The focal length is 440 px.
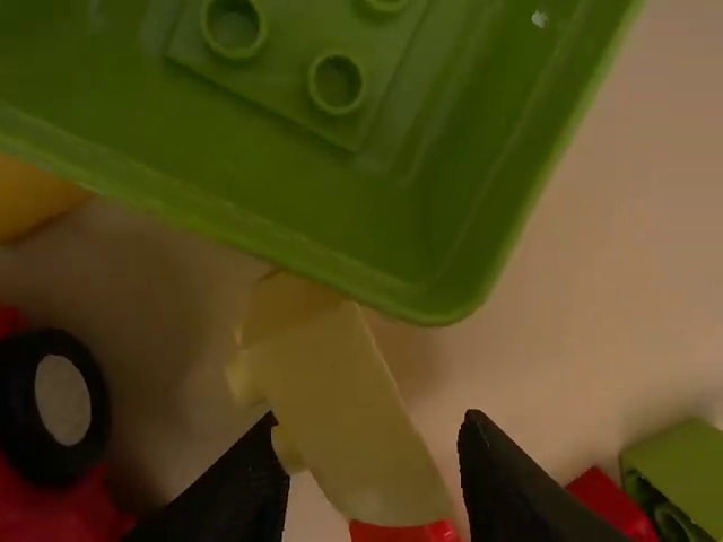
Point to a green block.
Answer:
(685, 469)

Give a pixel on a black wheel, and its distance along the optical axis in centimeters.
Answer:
[61, 402], 7.8 centimeters

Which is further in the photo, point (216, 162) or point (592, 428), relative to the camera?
point (592, 428)

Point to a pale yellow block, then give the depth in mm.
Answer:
[338,407], 68 mm

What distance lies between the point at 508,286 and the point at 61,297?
98 mm

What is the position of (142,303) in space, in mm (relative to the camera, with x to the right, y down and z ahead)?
(-47, 6, 91)

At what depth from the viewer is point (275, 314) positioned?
2.67 inches

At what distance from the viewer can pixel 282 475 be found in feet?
0.28

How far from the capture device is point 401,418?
69mm

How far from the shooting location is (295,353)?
0.216ft

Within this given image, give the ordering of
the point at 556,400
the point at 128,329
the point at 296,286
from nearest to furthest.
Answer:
the point at 296,286 → the point at 128,329 → the point at 556,400

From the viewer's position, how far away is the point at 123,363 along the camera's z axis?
93mm

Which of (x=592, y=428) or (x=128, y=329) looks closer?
(x=128, y=329)

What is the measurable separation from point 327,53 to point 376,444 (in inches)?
2.37

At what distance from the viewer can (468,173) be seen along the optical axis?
6.2cm

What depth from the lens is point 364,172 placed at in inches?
2.92

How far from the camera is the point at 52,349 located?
0.264ft

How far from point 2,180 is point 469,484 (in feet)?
0.33

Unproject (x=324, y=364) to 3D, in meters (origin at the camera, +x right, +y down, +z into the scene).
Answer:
(-0.007, 0.013, 0.066)

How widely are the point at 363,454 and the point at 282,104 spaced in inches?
2.22
